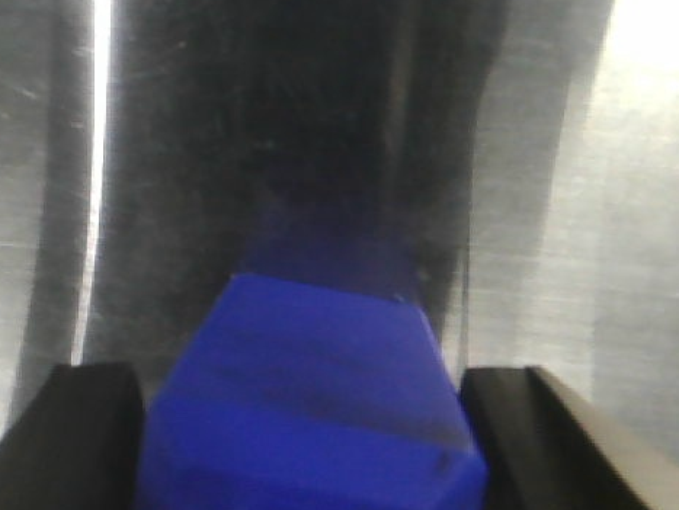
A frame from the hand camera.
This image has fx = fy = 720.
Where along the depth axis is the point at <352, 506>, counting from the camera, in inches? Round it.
around 3 in
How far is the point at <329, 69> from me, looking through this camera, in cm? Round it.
around 14 cm
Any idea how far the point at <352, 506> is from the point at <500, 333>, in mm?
around 81 mm
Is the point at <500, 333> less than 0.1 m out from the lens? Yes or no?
no
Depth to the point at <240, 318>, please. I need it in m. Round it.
around 0.12 m
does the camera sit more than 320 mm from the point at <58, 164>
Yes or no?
no
